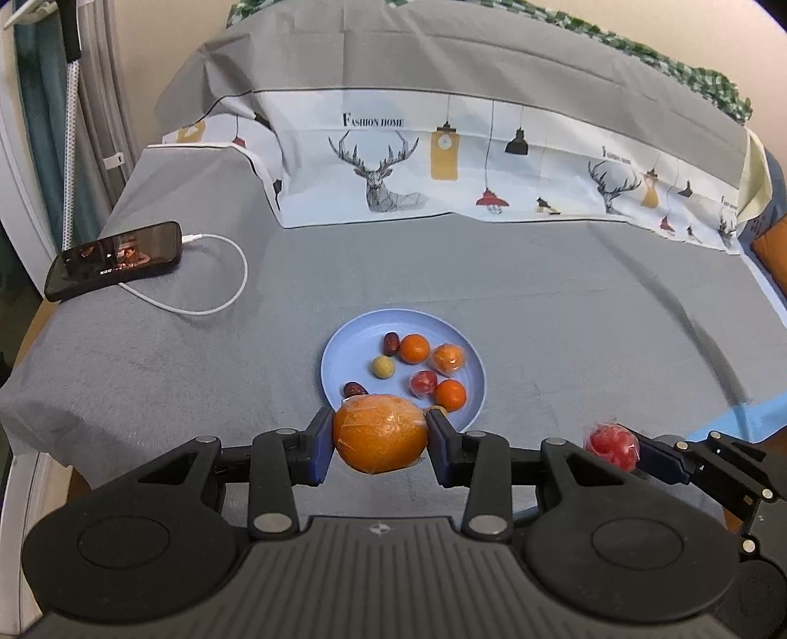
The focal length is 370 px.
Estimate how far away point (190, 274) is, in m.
0.33
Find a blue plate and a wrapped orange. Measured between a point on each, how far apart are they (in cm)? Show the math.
Blue plate: at (345, 339), depth ≈ 45.4 cm
Wrapped orange: at (380, 432), depth ≈ 12.3 cm
Difference in the image plane ≈ 5.1 cm
Depth difference = 45.4 − 12.3 = 33.1 cm
Distance = √(difference in the image plane² + depth difference²) = √(5.1² + 33.1²) = 33.5 cm
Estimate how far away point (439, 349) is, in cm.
43.9
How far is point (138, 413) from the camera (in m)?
0.23
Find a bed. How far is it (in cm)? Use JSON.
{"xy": [566, 295], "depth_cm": 57.0}
